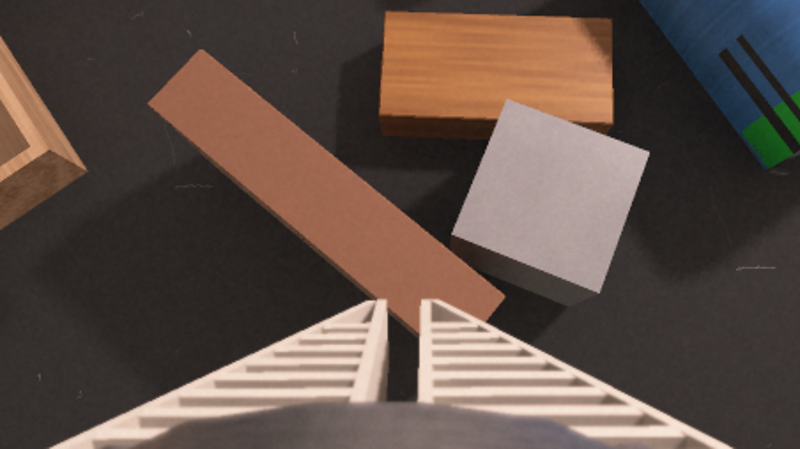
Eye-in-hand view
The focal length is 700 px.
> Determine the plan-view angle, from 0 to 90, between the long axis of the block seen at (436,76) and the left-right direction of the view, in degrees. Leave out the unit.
3
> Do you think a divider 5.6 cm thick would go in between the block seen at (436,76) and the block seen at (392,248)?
No.
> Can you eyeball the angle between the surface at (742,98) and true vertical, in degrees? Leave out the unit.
7
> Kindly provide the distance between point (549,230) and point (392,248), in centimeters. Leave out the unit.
5.3
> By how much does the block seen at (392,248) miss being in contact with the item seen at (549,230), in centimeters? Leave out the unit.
0.7
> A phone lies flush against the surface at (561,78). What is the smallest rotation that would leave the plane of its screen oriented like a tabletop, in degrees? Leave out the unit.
0
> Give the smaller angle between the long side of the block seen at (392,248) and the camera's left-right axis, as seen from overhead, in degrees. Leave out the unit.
40
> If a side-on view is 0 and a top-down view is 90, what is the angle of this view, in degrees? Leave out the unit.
78
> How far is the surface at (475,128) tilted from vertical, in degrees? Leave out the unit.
0
